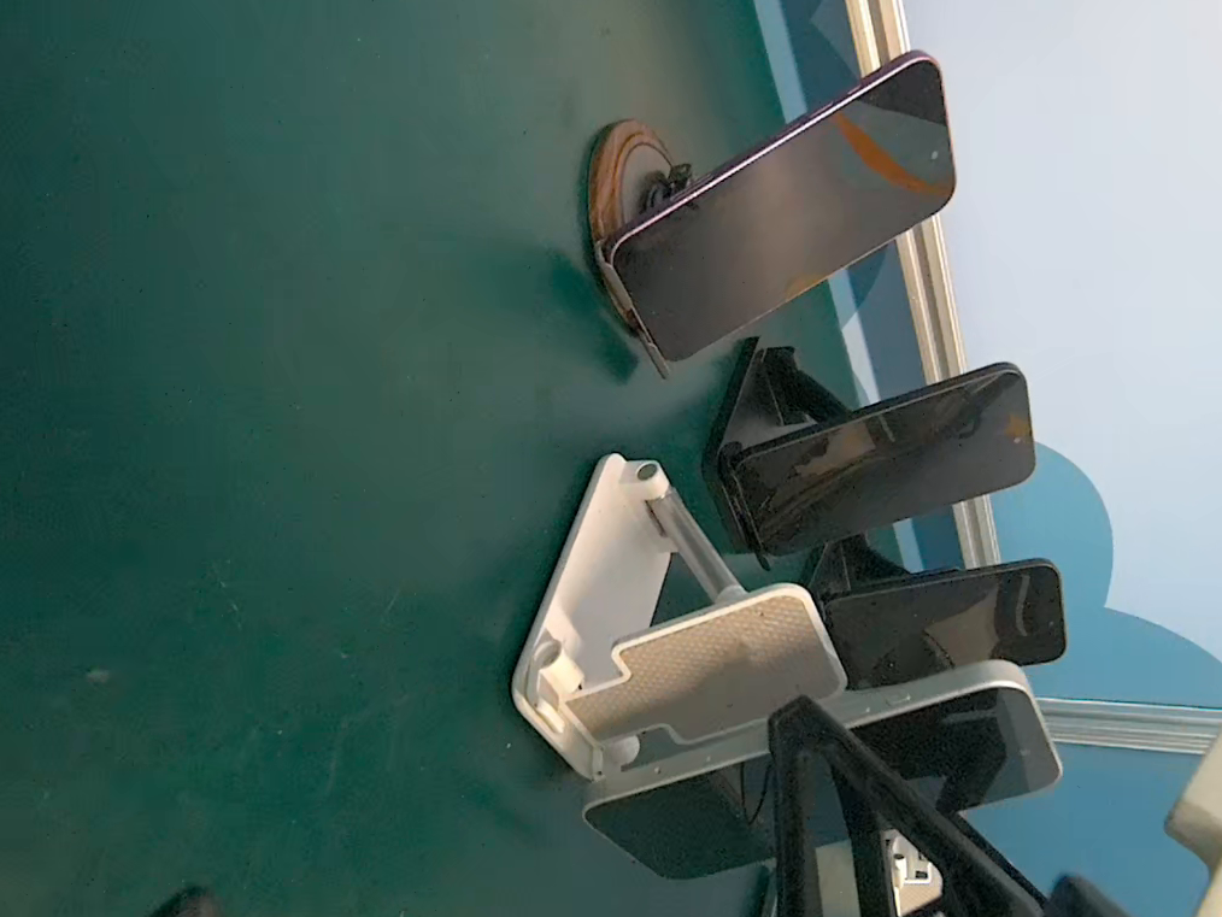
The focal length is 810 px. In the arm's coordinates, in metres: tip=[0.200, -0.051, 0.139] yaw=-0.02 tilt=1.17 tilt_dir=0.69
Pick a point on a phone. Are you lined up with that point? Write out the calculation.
Phone: at (855, 172)
Spot straight below the gripper: (64, 762)
Gap right in the picture ~ 0.211 m
Gap up in the picture ~ 0.176 m
Picture right, in the arm's axes = (cos(yaw), sin(yaw)) = (cos(-0.02), sin(-0.02)) = (1.000, -0.020)
Picture up, in the arm's axes = (-sin(yaw), cos(yaw)) = (0.020, 1.000)
Move = gap right * picture right + gap up * picture up = 0.211 * (1.000, -0.020) + 0.176 * (0.020, 1.000) = (0.215, 0.172) m
Target = tip + move = (0.200, -0.051) + (0.215, 0.172) = (0.415, 0.121) m
Distance to move = sqrt(0.215**2 + 0.172**2) = 0.275 m
Lined up (within 0.02 m)? 0.275 >= 0.02, so no
